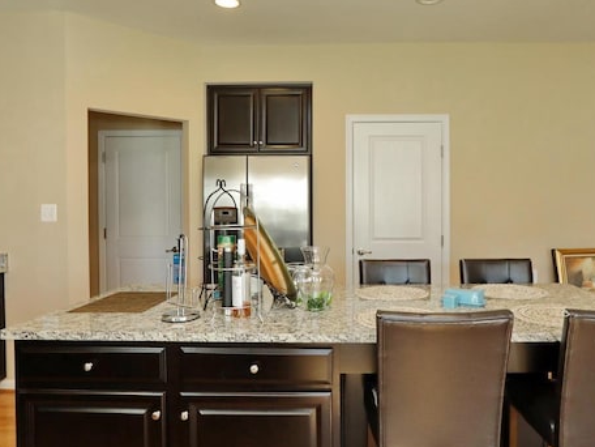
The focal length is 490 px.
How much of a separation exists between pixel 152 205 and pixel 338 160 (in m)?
2.12

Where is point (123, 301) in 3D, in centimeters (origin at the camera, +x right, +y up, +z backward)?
(-79, -35, -231)

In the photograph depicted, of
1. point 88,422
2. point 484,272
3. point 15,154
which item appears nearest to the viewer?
point 88,422

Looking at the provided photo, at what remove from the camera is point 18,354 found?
1.83m

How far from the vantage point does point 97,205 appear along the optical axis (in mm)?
5181

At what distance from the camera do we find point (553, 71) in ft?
12.8

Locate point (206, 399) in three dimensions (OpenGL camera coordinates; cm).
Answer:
(-31, -61, -175)

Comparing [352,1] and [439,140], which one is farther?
[439,140]

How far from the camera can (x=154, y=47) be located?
397 cm

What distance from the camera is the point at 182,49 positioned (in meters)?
4.11

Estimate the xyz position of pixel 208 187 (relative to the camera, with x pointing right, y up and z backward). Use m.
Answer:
(-0.72, 0.29, -4.04)

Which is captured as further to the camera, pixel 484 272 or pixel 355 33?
pixel 355 33

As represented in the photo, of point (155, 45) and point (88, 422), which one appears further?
point (155, 45)

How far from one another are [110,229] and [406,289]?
3701 millimetres

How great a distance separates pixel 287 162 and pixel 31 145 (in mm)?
1826

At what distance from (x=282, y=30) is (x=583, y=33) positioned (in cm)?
238

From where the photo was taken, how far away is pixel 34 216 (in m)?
3.62

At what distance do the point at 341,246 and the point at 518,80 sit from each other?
2.07 meters

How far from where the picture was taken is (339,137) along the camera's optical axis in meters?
4.13

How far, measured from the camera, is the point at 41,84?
3.57m

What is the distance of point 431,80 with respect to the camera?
4.02 meters

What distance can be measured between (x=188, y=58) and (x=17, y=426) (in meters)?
3.14

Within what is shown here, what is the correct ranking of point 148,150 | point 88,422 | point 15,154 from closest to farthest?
point 88,422 → point 15,154 → point 148,150
